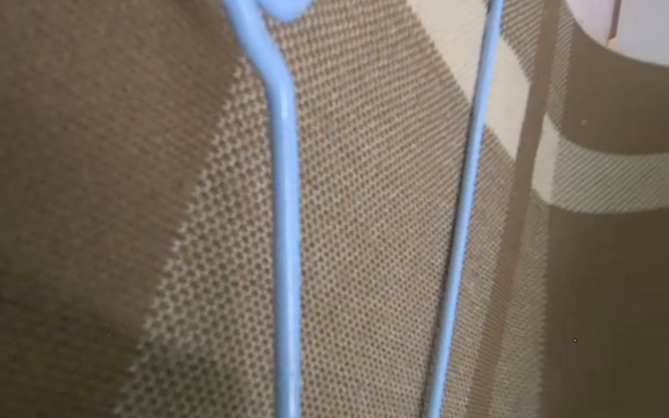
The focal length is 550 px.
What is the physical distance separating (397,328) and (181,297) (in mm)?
76

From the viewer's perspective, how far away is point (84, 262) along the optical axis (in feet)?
0.253

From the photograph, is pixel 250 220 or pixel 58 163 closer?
pixel 58 163

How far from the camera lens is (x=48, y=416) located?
2.93 inches

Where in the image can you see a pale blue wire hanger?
(285, 268)

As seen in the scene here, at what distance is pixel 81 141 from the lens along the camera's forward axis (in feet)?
0.247

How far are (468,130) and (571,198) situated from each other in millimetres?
93

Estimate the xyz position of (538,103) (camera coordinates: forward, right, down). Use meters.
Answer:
(0.230, 0.081, -0.041)

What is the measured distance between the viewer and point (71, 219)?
7.5cm

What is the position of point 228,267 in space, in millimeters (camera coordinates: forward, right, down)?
(100, -20, 10)

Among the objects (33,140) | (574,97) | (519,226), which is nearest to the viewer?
(33,140)

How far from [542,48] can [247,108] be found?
17.1 cm

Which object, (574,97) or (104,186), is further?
(574,97)

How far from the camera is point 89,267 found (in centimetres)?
7.8

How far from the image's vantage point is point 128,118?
0.266 feet

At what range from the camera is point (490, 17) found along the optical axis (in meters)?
0.185

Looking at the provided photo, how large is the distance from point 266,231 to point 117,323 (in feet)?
0.112

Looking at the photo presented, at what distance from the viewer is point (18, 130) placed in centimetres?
6.8
